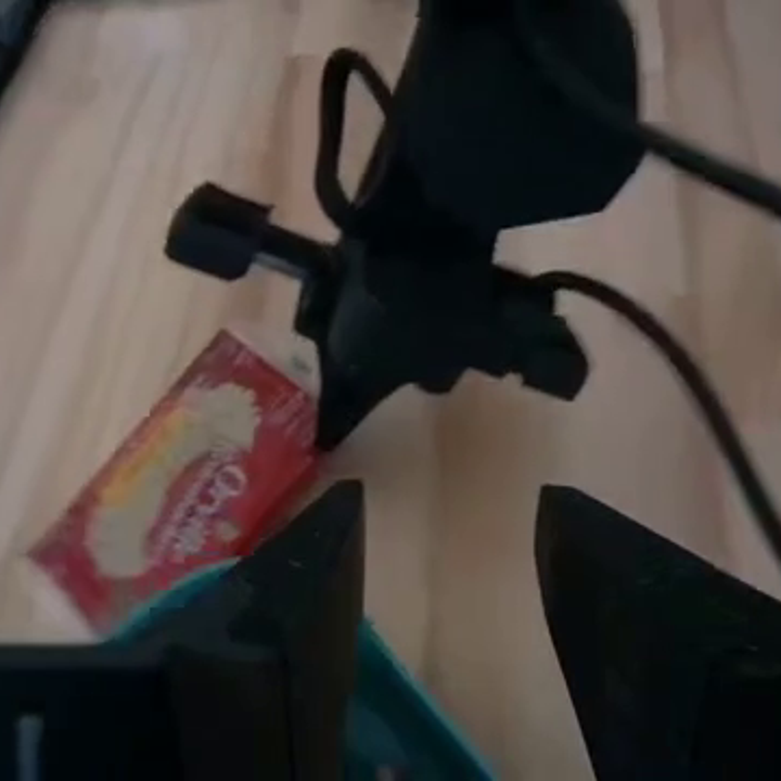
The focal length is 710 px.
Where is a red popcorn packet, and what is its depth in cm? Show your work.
Pixel: (178, 508)
Endpoints: (85, 617), (294, 376)
Span in the image = √((294 − 85)² + (617 − 376)²) = 319 px
Actual span ≈ 15.7 cm
Depth = focal length × actual span / span in the image = 710 × 15.7 / 319 = 34.9 cm
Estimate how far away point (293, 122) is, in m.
0.509
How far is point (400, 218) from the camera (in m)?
0.248
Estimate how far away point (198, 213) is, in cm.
26.6
